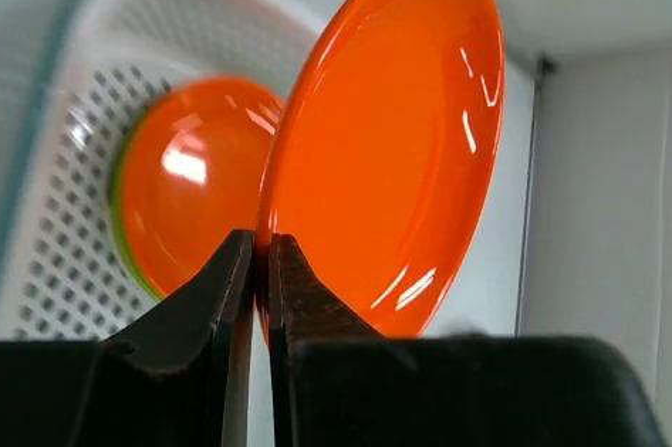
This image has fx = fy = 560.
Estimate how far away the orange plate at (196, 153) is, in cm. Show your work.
Physical size ≈ 12.9 cm
Opposite edges: (162, 294), (214, 78)
Apparent size = √((214 - 162)² + (294 - 78)²) = 222 px
Distance from the camera = focal length × physical size / apparent size = 560 × 12.9 / 222 = 32.5 cm
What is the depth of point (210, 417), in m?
0.065
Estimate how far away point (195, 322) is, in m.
0.085
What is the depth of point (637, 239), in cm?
70.3
